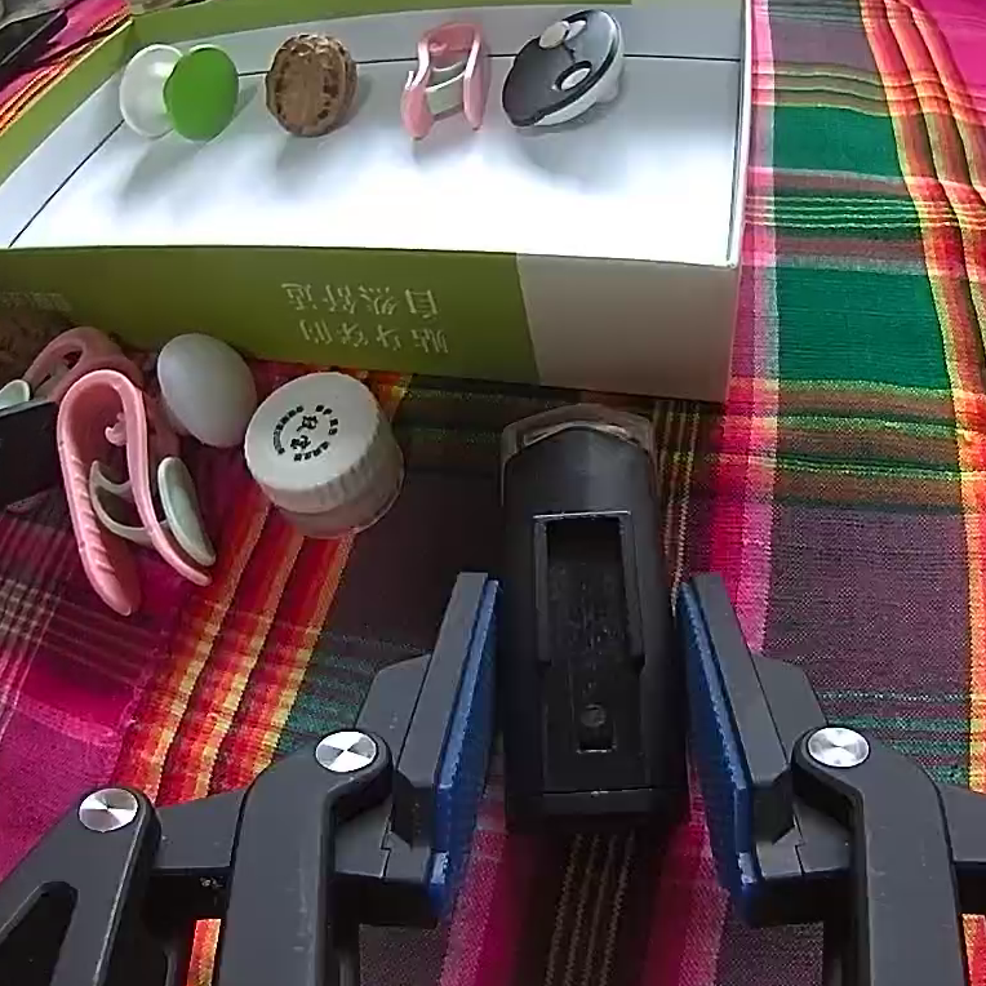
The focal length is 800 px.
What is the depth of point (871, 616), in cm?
12.5
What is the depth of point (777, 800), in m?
0.072
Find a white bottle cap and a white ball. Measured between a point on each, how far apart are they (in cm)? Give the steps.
White bottle cap: at (324, 457), depth ≈ 13.4 cm
White ball: at (209, 392), depth ≈ 14.5 cm
Gap in the image plane ≈ 3.0 cm
Depth gap = 14.5 - 13.4 = 1.1 cm
Total distance = √(gap in the image plane² + depth gap²) = √(3.0² + 1.1²) = 3.2 cm
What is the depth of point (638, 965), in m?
0.094
